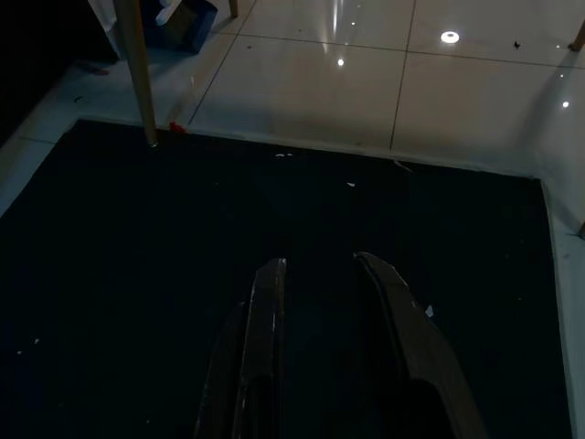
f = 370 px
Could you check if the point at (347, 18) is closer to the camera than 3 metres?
Yes.

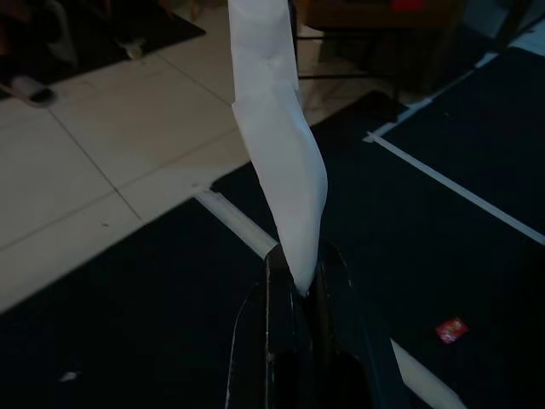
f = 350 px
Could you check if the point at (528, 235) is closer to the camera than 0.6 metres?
No.

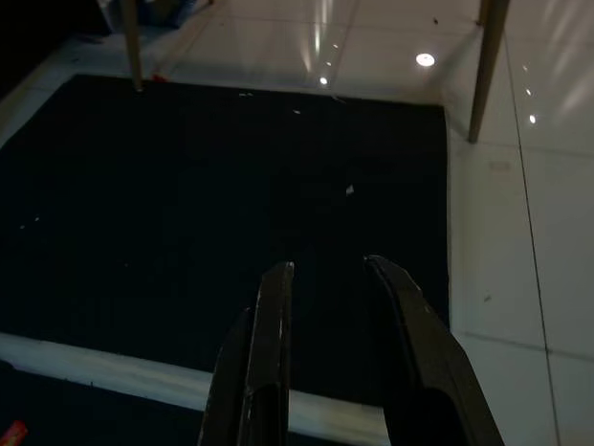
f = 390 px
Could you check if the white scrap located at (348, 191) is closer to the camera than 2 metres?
Yes.

